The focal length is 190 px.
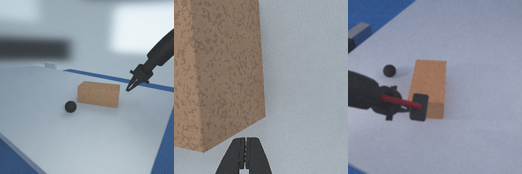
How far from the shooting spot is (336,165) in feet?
0.604

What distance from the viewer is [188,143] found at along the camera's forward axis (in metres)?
0.137

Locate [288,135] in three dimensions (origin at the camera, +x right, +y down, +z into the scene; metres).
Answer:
(0.029, 0.051, 0.204)

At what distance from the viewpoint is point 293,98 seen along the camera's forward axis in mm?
196

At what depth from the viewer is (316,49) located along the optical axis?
17.9cm

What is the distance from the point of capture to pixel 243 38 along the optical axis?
0.174 metres

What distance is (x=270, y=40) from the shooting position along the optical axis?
199 millimetres

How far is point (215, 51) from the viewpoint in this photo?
0.141 meters

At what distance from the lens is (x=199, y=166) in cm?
27.6

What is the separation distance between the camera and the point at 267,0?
19.5 centimetres
